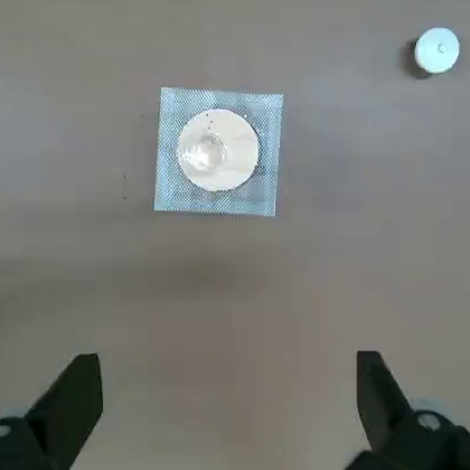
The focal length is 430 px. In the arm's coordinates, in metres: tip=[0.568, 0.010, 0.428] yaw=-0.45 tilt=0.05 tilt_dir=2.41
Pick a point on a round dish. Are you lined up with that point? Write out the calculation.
Round dish: at (219, 151)
Spot straight below the gripper: (265, 211)
Error right in the image ≈ -0.041 m
Error up in the image ≈ 0.077 m
Image right, in the arm's axes = (cos(yaw), sin(yaw)) = (cos(-0.45), sin(-0.45)) = (0.900, -0.435)
Image up, in the arm's axes = (-sin(yaw), cos(yaw)) = (0.435, 0.900)
Move = error right × image right + error up × image up = -0.041 × (0.900, -0.435) + 0.077 × (0.435, 0.900) = (-0.003, 0.087) m
New position = tip + move = (0.568, 0.010) + (-0.003, 0.087) = (0.565, 0.097) m
Distance to move = √((-0.003)² + 0.087²) = 0.087 m
Lined up (within 0.02 m)? 0.087 ≥ 0.02, so no
